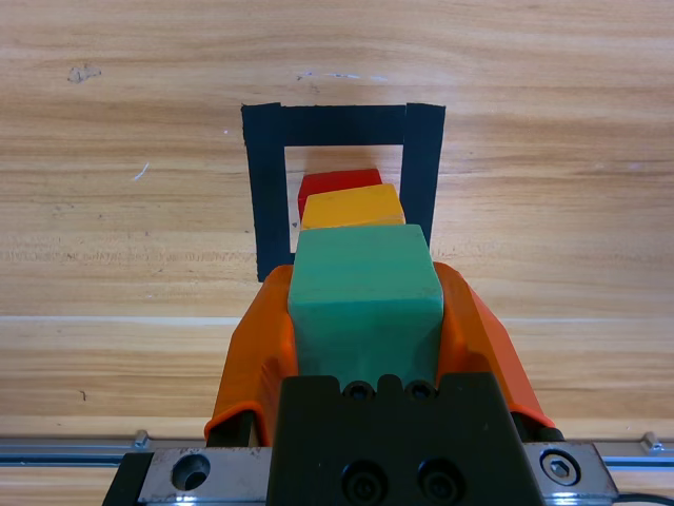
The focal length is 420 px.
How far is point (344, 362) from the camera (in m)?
0.121
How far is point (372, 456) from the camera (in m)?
0.066
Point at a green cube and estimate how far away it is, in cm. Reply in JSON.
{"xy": [365, 290], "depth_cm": 11.3}
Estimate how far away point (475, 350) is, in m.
0.098
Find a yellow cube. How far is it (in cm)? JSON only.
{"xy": [365, 205], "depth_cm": 16.2}
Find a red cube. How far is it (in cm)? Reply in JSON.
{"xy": [342, 179], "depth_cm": 21.2}
